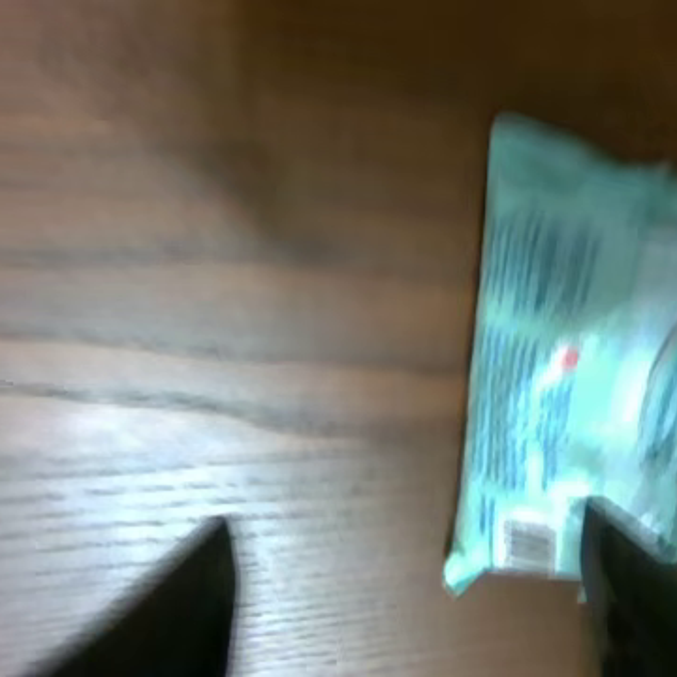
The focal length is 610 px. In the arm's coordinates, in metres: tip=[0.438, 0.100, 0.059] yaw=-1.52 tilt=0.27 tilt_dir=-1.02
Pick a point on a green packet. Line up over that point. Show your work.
Green packet: pixel (636, 290)
Where the gripper would land: (331, 397)
Gap right in the image ≈ 0.080 m
Gap up in the image ≈ 0.026 m
Image right, in the arm's axes = (cos(yaw), sin(yaw)) = (cos(-1.52), sin(-1.52)) = (0.051, -0.999)
Image up, in the arm's axes = (-sin(yaw), cos(yaw)) = (0.999, 0.051)
Move = gap right × image right + gap up × image up = 0.080 × (0.051, -0.999) + 0.026 × (0.999, 0.051) = (0.030, -0.079) m
Target = tip + move = (0.438, 0.100) + (0.030, -0.079) = (0.468, 0.021) m
Distance to move = √(0.030² + (-0.079)²) = 0.085 m
Already lined up (within 0.02 m)? 0.085 ≥ 0.02, so no
